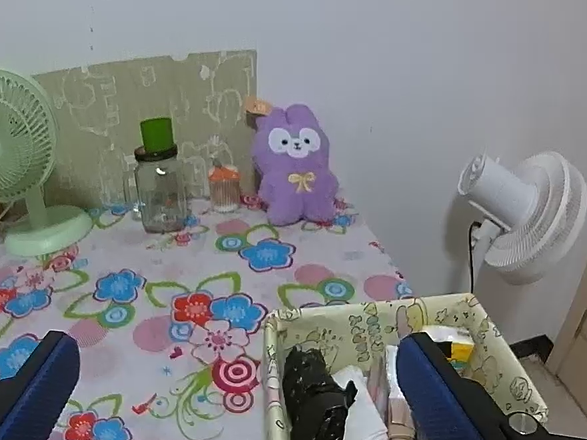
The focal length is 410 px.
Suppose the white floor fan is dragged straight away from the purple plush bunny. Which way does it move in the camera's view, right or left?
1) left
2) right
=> 2) right
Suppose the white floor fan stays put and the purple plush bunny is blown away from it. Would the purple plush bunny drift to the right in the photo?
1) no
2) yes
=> 1) no
